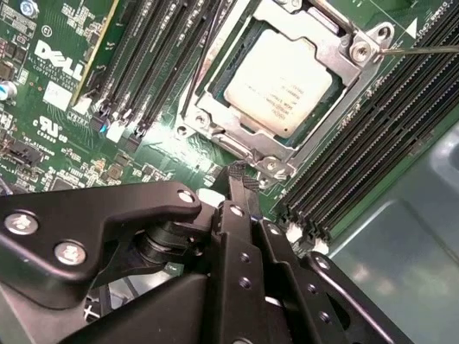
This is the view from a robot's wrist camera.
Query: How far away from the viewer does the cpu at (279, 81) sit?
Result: 16.7 centimetres or so.
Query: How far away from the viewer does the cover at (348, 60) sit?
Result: 16.3 centimetres or so.
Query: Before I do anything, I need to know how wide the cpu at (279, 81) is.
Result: Just about 4.2 centimetres.
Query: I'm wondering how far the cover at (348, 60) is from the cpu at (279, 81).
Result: Somewhere around 3.4 centimetres.
